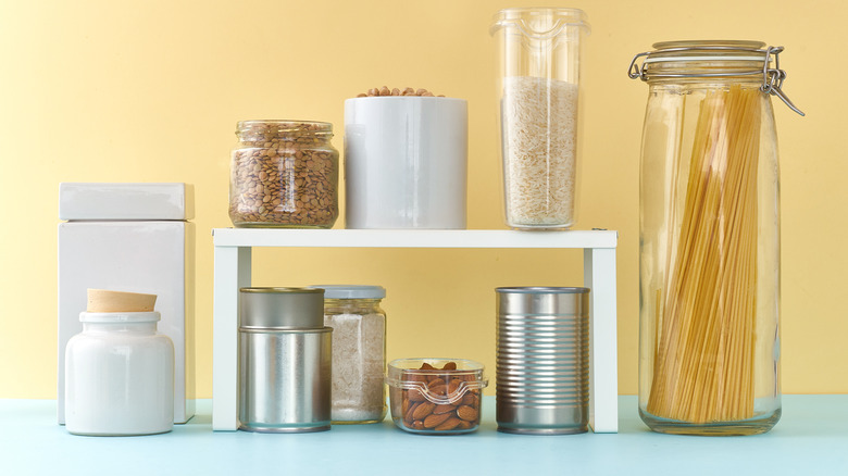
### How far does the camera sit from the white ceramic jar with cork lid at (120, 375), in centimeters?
107.5

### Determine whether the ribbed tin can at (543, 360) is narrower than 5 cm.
no

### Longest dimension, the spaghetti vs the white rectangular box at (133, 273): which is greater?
spaghetti

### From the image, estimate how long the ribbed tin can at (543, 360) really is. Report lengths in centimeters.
11.1

